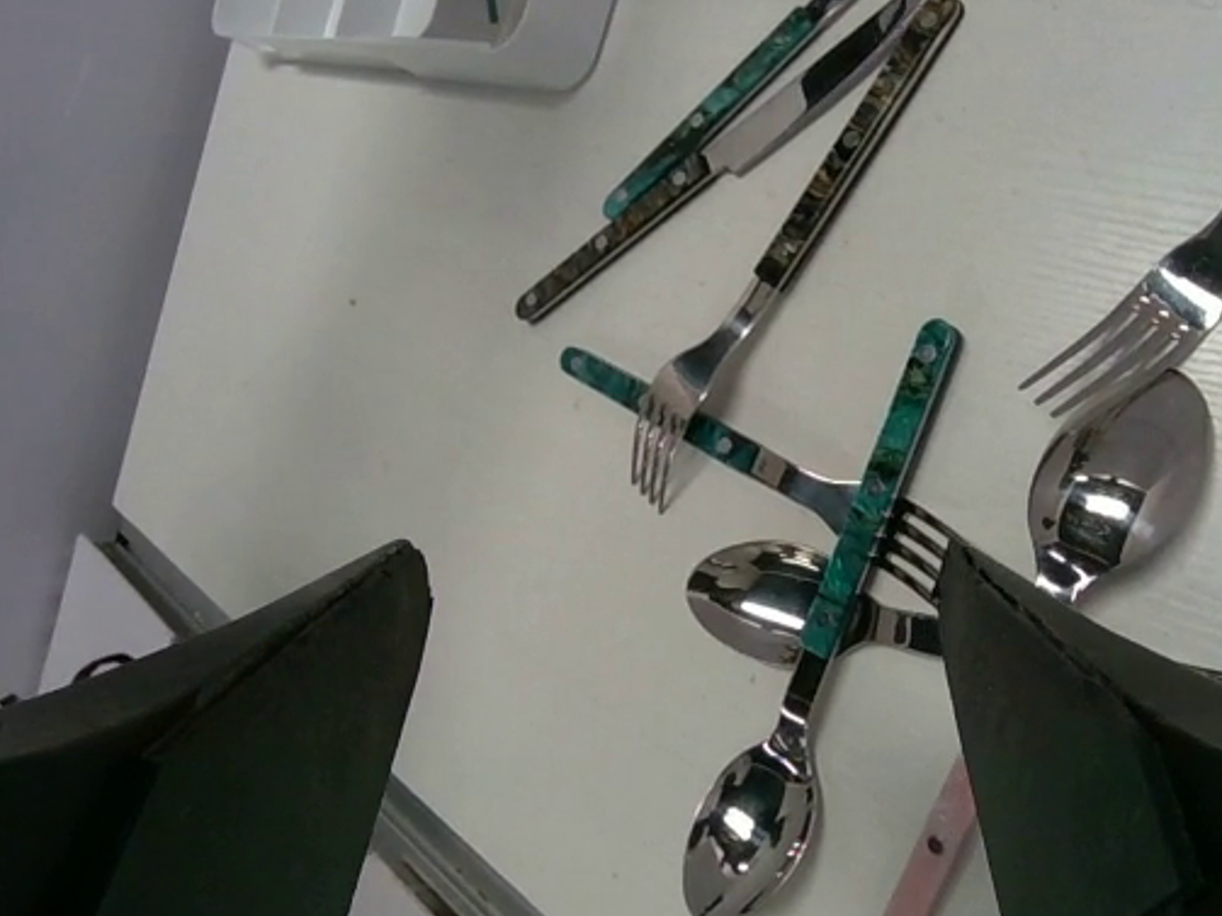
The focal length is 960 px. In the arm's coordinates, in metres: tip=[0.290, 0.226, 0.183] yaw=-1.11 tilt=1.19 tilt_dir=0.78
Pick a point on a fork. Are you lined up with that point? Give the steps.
Fork: pixel (681, 387)
Spot straight below the gripper: (1049, 608)
Gap right in the image ≈ -0.125 m
Gap up in the image ≈ 0.082 m
Image right, in the arm's axes = (cos(yaw), sin(yaw)) = (cos(-1.11), sin(-1.11)) = (0.445, -0.896)
Image up, in the arm's axes = (-sin(yaw), cos(yaw)) = (0.896, 0.445)
Move = gap right × image right + gap up × image up = -0.125 × (0.445, -0.896) + 0.082 × (0.896, 0.445) = (0.018, 0.148) m
Goal = tip + move = (0.290, 0.226) + (0.018, 0.148) = (0.308, 0.374) m
Length of the move = √(0.018² + 0.148²) = 0.149 m
Lined up (within 0.02 m)? 0.149 ≥ 0.02, so no
